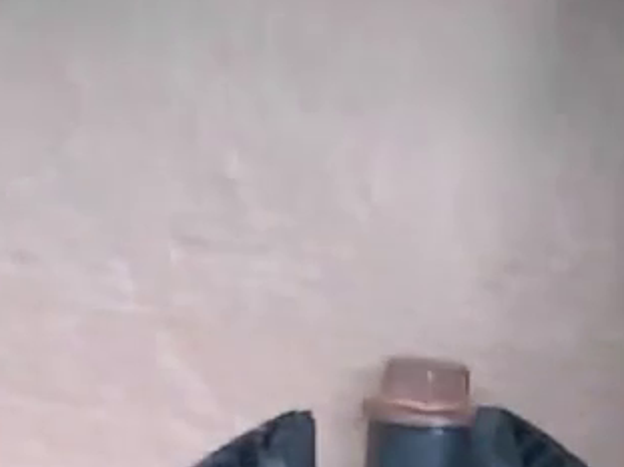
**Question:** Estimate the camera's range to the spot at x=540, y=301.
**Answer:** 0.165 metres

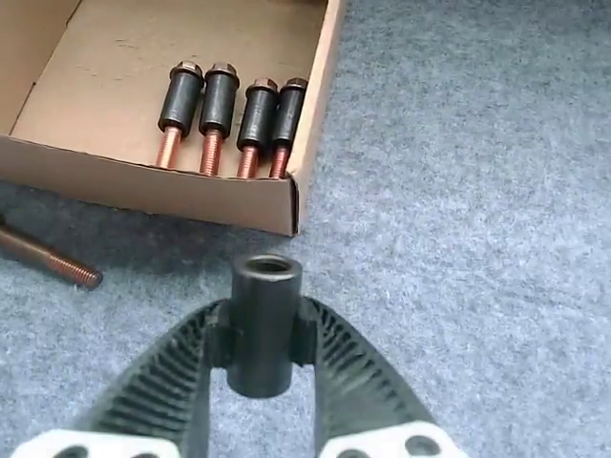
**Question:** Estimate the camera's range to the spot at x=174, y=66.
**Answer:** 0.275 metres

